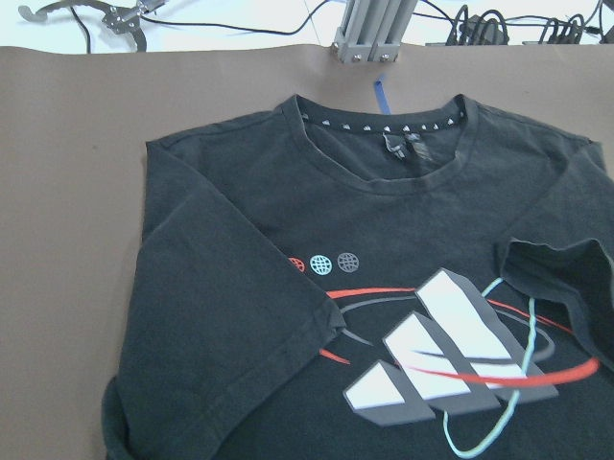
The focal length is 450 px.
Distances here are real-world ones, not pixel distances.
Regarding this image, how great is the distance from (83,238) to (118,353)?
0.095 m

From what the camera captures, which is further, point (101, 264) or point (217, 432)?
point (101, 264)

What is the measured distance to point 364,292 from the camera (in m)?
0.354

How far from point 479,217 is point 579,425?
0.600 ft

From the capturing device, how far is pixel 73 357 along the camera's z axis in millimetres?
297

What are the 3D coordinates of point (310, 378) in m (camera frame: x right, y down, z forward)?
(0.002, 0.103, 0.315)

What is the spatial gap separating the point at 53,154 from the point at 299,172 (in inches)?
8.12

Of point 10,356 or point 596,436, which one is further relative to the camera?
point 596,436

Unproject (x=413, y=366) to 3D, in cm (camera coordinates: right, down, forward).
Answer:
(7.9, 10.0, 33.2)

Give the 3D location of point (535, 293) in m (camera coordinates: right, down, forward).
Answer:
(0.191, 0.051, 0.373)

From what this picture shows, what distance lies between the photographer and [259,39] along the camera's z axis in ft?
2.098

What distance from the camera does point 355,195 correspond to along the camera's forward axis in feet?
1.294

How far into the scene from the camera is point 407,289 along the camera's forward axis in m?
0.360

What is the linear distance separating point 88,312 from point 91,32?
442 millimetres

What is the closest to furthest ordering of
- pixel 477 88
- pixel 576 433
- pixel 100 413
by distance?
1. pixel 100 413
2. pixel 576 433
3. pixel 477 88

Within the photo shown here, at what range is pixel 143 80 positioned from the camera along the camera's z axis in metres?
0.425

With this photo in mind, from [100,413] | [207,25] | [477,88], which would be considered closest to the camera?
[100,413]

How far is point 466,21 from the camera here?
2.068 feet

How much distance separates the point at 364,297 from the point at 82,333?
0.204 m

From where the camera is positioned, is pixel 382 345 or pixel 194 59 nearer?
pixel 382 345

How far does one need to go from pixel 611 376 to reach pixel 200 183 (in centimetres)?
36.4

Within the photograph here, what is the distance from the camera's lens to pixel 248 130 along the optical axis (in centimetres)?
41.1

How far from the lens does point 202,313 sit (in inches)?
12.71
